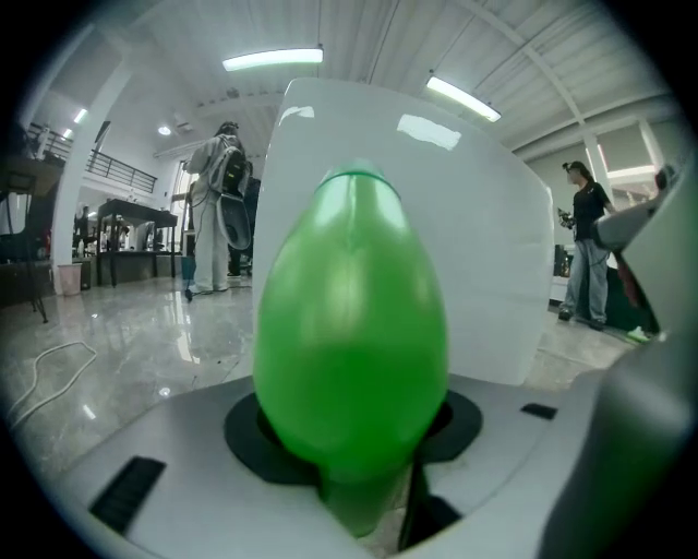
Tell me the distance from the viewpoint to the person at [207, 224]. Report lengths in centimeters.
approximately 99.5 cm
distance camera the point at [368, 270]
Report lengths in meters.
approximately 0.065 m
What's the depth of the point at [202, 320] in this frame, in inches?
approximately 23.5 in
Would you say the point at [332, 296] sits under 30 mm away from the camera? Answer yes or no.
no
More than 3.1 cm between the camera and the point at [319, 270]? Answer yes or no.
yes
